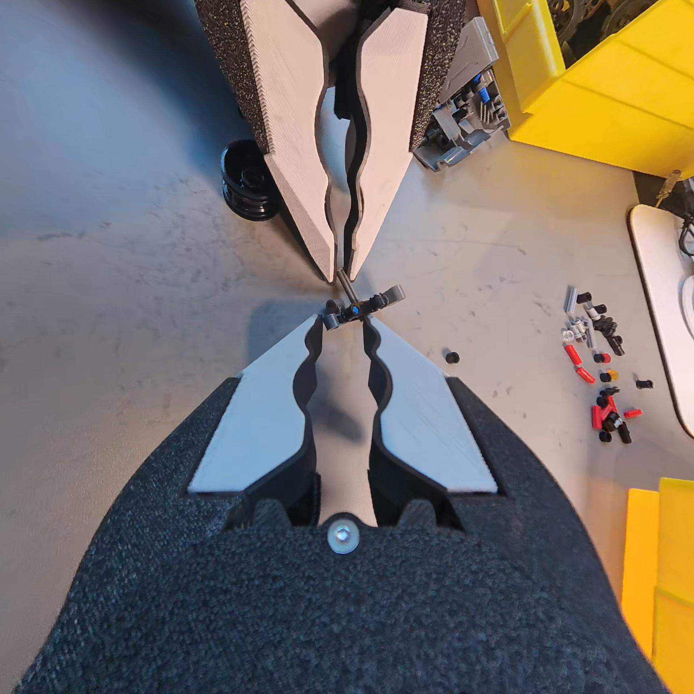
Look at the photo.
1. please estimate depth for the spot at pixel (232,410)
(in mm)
82 millimetres
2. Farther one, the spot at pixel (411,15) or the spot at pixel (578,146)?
the spot at pixel (578,146)
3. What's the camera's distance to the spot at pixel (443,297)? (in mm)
189 millimetres
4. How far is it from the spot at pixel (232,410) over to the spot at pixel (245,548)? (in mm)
39 millimetres
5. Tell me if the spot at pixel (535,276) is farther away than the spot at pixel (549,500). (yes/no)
yes
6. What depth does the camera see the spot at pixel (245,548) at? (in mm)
50 millimetres
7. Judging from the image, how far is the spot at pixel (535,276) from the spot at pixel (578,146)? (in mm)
140 millimetres
